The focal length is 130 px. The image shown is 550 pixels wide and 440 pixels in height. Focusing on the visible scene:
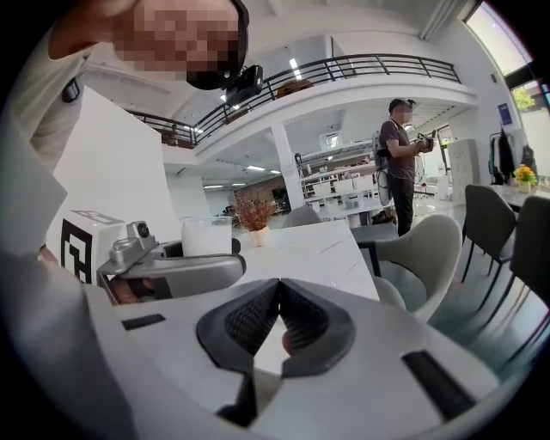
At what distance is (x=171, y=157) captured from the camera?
2.476 m

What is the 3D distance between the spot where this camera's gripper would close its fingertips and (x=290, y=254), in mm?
356

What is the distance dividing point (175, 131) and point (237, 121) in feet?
6.606

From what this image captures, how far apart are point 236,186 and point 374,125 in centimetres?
549.8

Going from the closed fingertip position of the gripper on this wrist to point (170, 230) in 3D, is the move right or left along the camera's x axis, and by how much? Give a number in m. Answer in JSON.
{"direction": "left", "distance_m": 1.090}

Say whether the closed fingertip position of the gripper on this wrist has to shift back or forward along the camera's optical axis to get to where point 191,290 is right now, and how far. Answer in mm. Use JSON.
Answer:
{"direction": "back", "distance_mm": 27}

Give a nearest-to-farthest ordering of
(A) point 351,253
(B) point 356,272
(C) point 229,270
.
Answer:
1. (C) point 229,270
2. (B) point 356,272
3. (A) point 351,253

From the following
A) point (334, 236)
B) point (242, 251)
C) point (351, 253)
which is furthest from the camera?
point (242, 251)

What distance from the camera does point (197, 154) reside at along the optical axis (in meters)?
3.036

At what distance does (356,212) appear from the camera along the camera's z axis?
91.60 inches

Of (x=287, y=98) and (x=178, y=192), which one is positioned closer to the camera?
(x=287, y=98)

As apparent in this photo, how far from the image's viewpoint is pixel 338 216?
2.474 m

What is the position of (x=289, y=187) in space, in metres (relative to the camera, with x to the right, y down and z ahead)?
(0.226, -0.578, 2.473)

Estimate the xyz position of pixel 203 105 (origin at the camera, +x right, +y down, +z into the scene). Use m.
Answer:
(-2.178, -3.298, 2.791)

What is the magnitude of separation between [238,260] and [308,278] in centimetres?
25.5

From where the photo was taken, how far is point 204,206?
4.600 meters

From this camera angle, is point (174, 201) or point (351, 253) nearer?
point (351, 253)

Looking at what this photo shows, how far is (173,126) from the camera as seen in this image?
259.0cm

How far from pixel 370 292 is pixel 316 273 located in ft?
0.451

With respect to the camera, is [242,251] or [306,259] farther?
[242,251]

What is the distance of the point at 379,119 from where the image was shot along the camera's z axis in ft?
7.544

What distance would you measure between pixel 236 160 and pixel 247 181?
4.614ft

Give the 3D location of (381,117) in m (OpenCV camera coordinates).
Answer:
(2.590, -2.489, 2.207)

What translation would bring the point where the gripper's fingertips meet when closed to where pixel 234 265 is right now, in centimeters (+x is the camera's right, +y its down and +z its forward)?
(-2.7, -1.5, -1.1)

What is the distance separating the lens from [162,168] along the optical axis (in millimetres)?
1113

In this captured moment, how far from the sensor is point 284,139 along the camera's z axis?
2.295m

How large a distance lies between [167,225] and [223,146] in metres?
2.451
